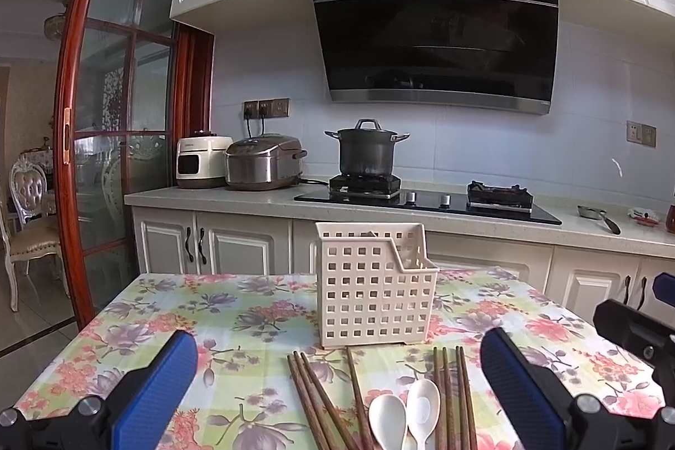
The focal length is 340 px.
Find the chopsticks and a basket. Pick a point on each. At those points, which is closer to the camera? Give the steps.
Chopsticks: at (343, 432), depth ≈ 27.8 cm
Basket: at (374, 285), depth ≈ 40.5 cm
Depths: 27.8 < 40.5
Answer: chopsticks
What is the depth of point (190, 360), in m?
0.107
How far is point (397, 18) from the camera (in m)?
1.051
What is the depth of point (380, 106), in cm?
140.0
